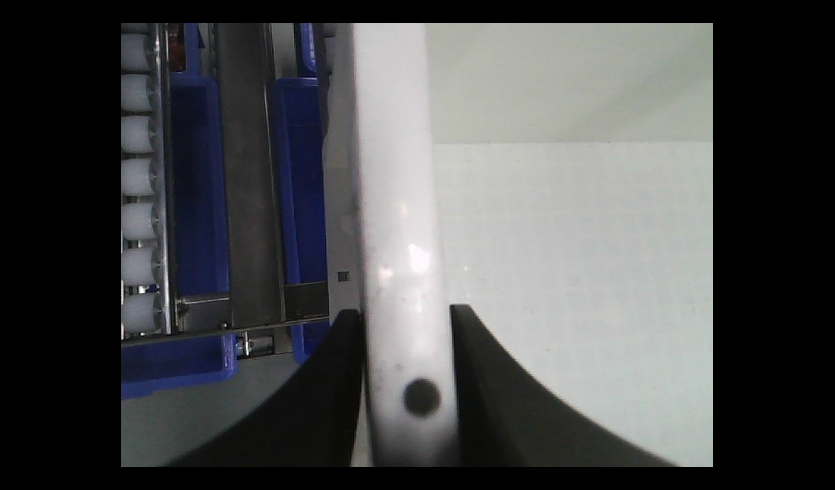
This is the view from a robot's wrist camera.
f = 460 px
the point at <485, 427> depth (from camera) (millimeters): 71
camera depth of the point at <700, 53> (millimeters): 246
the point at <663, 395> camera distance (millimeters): 327
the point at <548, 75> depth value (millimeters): 230
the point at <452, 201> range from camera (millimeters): 328
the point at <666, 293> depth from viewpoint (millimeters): 343
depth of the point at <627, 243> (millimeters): 335
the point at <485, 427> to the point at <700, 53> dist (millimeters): 258
